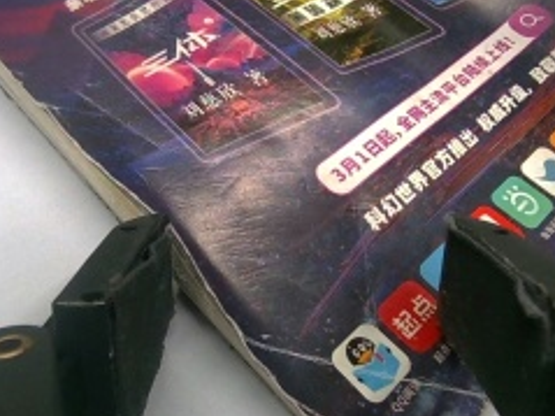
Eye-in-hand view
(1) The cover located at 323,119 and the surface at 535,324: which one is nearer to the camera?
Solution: the surface at 535,324
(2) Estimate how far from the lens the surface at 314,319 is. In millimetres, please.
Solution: about 101 mm
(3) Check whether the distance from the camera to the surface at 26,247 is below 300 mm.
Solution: yes
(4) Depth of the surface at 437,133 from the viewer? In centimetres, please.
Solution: about 13.4 cm
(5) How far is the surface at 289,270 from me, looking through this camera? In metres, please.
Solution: about 0.106 m
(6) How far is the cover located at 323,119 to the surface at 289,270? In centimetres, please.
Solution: about 4.5 cm
